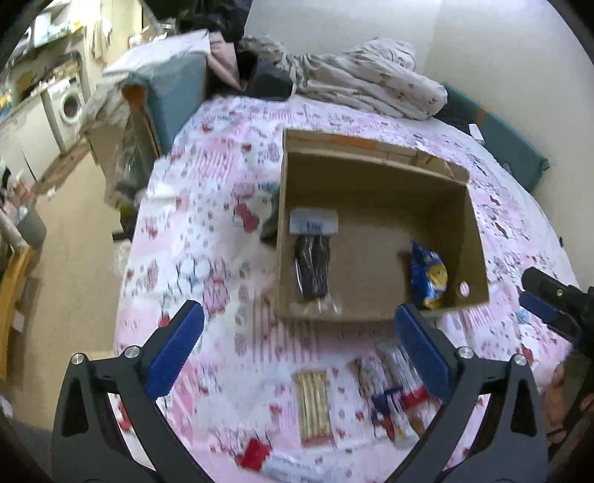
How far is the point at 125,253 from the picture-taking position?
77.4 centimetres

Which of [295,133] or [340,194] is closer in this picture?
[340,194]

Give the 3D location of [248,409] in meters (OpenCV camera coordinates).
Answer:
(-0.055, 0.188, 0.196)

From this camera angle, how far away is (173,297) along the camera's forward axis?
0.871 feet

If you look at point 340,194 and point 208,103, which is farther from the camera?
point 208,103

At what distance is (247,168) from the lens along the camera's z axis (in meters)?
0.464

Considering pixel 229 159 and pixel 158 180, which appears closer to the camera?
pixel 158 180

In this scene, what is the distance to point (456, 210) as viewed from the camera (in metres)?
0.298

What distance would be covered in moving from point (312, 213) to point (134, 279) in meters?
0.296

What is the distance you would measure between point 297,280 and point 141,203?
338 millimetres

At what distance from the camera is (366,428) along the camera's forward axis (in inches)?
7.50

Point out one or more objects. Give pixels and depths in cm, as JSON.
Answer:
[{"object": "dark packet", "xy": [312, 268], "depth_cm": 30.0}, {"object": "pink patterned bedspread", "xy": [222, 230], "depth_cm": 34.4}, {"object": "blue bag", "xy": [428, 277], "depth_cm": 29.3}]

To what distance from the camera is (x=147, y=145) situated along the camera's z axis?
0.390 metres

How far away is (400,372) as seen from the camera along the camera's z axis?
0.230 m

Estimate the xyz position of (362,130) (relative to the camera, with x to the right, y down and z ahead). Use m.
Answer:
(0.203, -0.340, 0.649)

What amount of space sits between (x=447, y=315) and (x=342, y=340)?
0.191 meters

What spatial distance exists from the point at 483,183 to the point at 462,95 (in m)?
0.835

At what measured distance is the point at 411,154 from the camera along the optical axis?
42.4 cm
